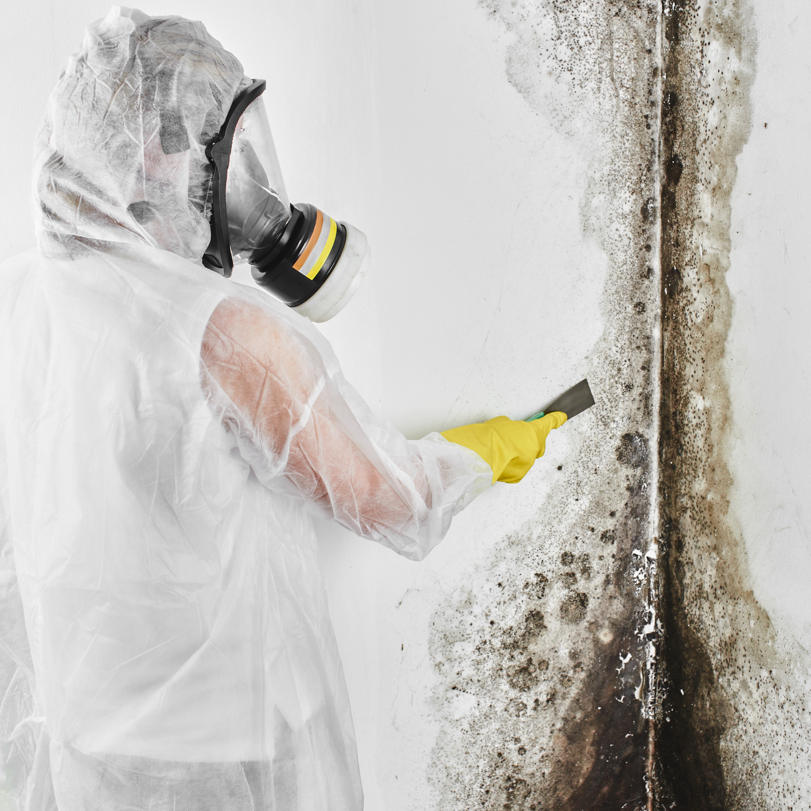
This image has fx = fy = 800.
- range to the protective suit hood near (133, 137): 28 in.
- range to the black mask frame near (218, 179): 30 in.
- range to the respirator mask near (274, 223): 33 in.
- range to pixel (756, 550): 43 in.
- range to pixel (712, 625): 46 in.
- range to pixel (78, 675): 30 in.
